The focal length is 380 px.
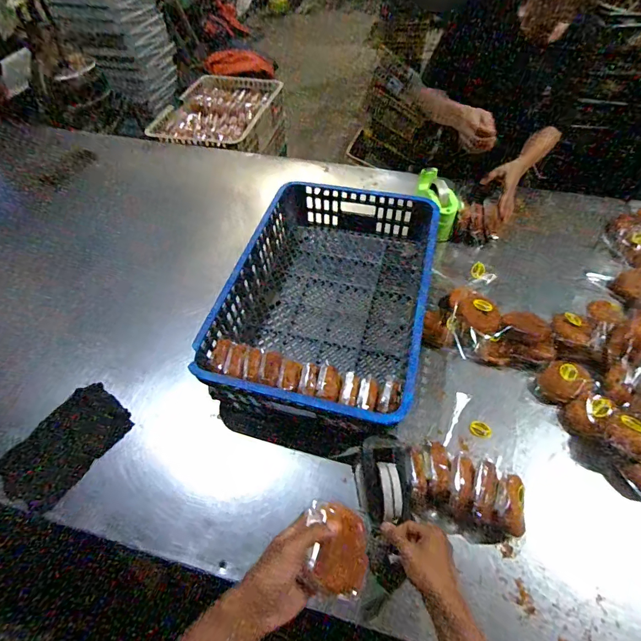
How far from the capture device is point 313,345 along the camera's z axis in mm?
885

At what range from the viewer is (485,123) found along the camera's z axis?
0.906 m

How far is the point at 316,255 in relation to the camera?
41.19 inches

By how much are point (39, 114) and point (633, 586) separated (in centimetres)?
229.6

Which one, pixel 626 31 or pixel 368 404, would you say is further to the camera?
pixel 626 31

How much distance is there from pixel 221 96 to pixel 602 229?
1629mm

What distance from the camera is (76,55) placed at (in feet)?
5.246

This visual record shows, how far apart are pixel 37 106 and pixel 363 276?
1594mm

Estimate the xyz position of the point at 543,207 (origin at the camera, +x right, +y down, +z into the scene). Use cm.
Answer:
(65.0, -32.8, 110.4)

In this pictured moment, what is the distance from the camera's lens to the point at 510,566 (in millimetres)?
622

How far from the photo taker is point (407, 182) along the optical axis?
4.121ft

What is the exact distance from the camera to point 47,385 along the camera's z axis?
2.756 ft

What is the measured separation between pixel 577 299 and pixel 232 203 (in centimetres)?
103.2

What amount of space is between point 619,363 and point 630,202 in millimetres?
600

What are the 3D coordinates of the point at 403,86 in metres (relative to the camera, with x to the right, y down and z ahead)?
(0.496, -1.403, 2.272)

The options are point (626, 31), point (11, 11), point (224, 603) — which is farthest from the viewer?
point (11, 11)

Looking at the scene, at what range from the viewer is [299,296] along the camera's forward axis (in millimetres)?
966

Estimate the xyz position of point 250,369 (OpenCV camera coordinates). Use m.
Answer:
(-0.137, 0.097, 0.744)

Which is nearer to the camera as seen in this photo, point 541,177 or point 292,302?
point 292,302

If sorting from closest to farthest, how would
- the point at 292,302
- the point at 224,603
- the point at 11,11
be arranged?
the point at 224,603, the point at 292,302, the point at 11,11

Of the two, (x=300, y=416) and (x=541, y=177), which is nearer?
(x=300, y=416)

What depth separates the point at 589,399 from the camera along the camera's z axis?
28.72 inches

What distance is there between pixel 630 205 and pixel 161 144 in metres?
1.516
